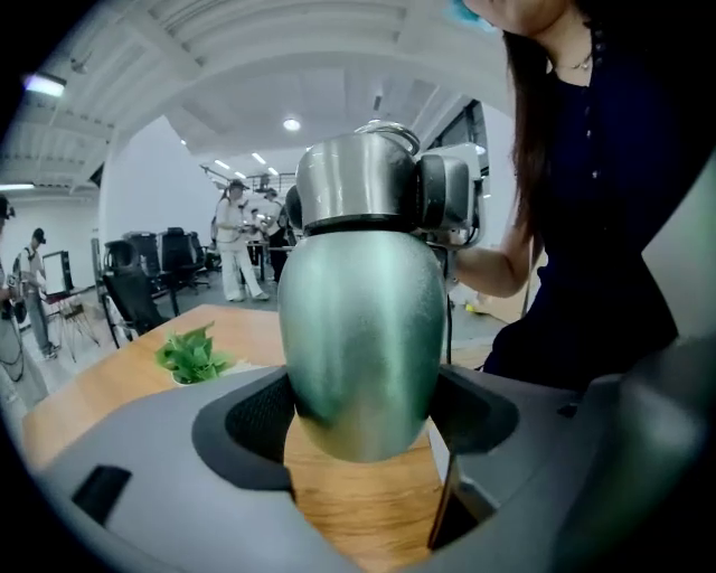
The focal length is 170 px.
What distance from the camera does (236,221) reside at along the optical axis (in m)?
1.535

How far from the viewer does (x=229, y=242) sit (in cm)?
169.3

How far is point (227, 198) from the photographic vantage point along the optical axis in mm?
1394

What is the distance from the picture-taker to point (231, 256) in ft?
6.113

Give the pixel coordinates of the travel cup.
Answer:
(361, 337)

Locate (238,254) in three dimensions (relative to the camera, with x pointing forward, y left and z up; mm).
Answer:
(1955, 1619, 398)

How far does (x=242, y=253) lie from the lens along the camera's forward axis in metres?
1.979

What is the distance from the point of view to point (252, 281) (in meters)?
2.127

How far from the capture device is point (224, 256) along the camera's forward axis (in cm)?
180.0

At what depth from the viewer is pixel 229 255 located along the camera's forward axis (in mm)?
1834

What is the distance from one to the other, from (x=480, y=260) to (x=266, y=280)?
3626 mm

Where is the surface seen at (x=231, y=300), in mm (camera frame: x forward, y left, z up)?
(2031, 1815, -226)
